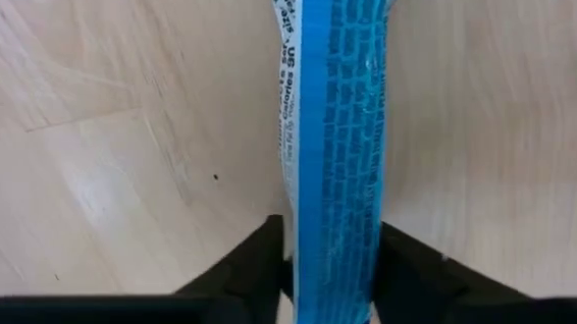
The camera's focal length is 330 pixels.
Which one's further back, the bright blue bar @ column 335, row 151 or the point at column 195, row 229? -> point at column 195, row 229
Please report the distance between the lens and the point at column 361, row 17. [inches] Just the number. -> 2.6
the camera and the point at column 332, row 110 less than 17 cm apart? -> Yep.
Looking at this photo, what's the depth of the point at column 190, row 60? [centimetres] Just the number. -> 9.7
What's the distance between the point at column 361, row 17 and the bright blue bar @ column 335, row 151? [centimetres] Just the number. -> 2.7
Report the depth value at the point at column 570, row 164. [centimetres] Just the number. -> 9.5
